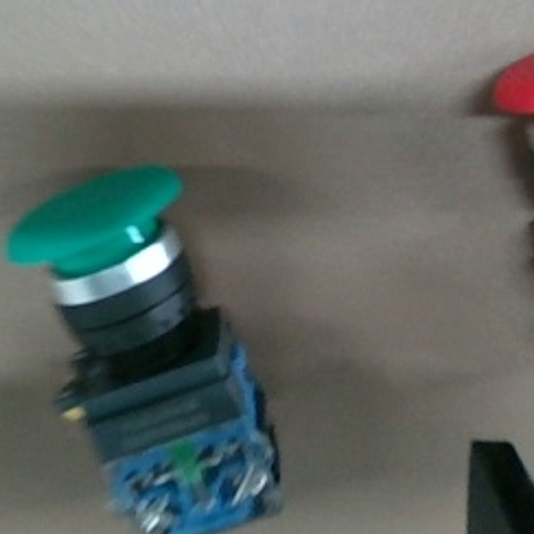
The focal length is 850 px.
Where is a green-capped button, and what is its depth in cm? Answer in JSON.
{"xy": [101, 217], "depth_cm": 17.7}
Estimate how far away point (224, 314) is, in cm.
20.3
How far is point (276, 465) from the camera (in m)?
0.194
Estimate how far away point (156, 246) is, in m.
0.179
